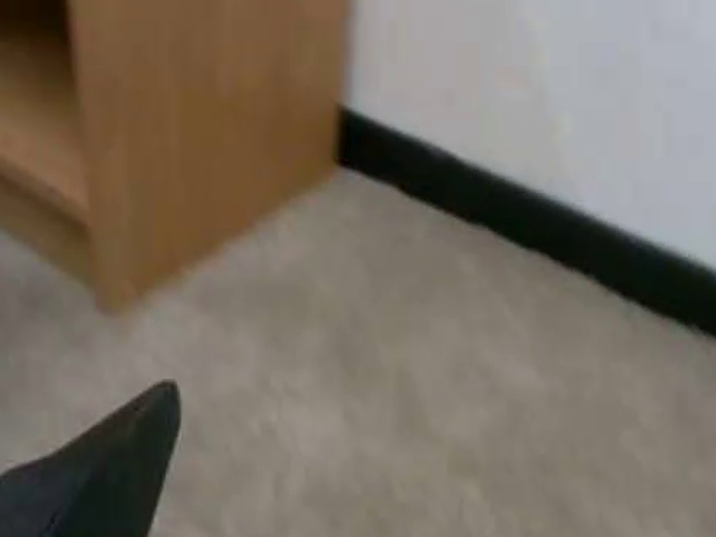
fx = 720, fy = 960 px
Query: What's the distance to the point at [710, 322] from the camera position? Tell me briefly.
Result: Around 0.625 m.
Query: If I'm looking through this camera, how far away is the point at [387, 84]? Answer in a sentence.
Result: The camera is 0.764 m from the point at [387, 84].
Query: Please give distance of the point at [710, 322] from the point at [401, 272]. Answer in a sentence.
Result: My estimate is 0.283 m.
